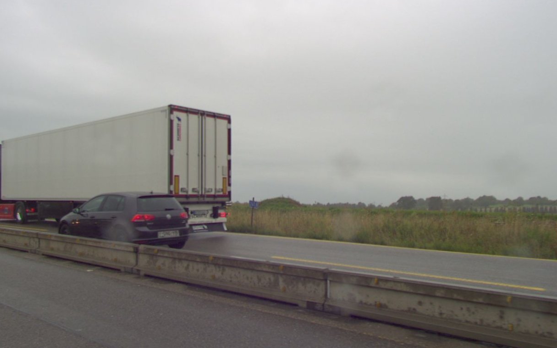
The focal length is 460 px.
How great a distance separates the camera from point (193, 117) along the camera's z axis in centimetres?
1304

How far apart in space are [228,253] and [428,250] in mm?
6036

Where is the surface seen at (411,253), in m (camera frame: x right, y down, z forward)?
(3.18, 1.85, 11.07)

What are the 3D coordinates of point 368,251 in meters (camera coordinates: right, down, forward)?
(2.18, 1.84, 11.19)

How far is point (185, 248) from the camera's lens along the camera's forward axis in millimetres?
8810

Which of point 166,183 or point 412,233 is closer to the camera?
point 166,183

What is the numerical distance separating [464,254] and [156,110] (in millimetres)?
9534

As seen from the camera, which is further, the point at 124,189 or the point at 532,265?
the point at 124,189

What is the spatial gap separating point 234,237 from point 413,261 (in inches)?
147

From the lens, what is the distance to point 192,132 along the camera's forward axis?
13.0 m

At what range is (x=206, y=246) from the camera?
29.1ft

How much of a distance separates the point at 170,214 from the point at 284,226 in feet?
35.4

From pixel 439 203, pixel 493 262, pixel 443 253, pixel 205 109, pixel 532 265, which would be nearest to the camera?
pixel 532 265

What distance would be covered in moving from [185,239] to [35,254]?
4.18 metres

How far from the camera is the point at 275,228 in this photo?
17.8 m

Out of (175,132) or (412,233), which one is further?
(412,233)

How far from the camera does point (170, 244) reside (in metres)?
9.15

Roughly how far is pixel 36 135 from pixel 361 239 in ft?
48.0

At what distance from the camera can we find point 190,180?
13006 mm

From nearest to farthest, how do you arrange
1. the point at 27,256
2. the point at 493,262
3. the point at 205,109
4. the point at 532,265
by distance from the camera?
1. the point at 532,265
2. the point at 493,262
3. the point at 27,256
4. the point at 205,109

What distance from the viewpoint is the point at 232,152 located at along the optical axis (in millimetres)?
13600

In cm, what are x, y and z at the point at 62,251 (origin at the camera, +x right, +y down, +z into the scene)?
(-472, 164, 973)

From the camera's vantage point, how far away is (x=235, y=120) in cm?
1374
